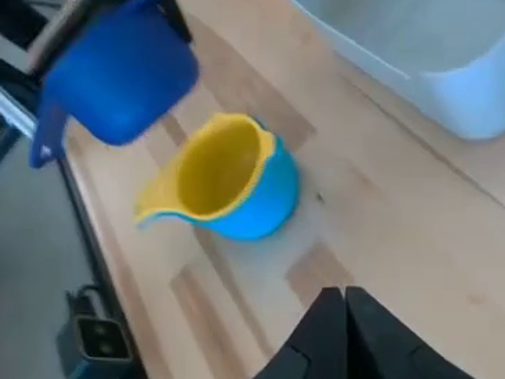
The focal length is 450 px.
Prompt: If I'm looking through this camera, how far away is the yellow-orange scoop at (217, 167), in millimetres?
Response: 341 mm

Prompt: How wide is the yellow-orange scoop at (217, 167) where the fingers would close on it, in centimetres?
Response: 9.9 cm

